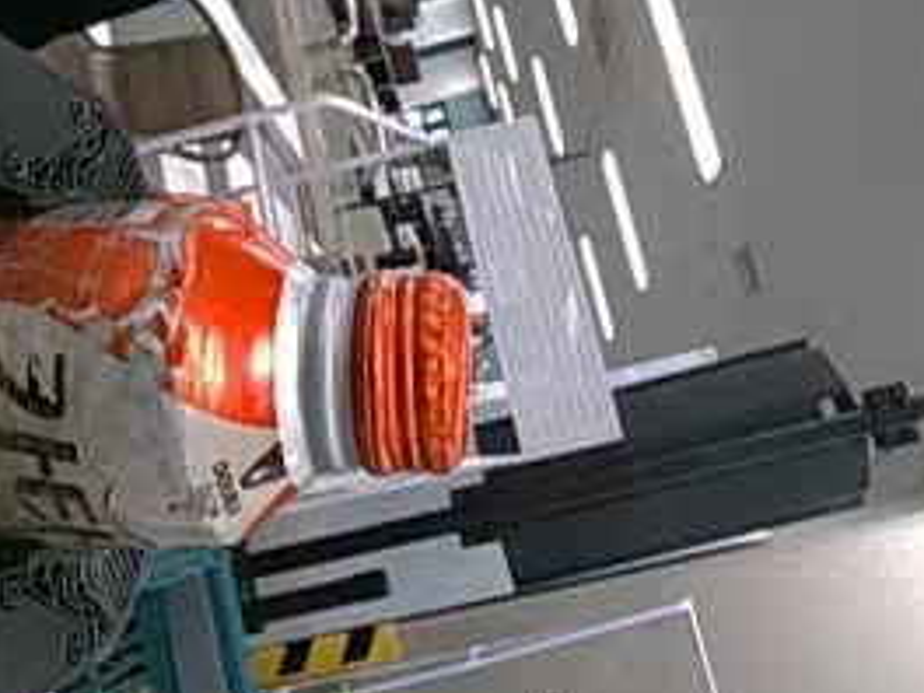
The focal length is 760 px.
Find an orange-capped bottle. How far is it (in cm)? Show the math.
Location: (92, 372)
Edges: (130, 208), (134, 544)
Size in pixels = √((134 − 130)² + (544 − 208)²) = 336 px
Real size ≈ 6.0 cm
Depth = focal length × real size / size in pixels = 760 × 6.0 / 336 = 13.6 cm
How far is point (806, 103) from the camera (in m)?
3.03
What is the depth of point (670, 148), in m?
4.75
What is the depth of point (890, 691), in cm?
195.0
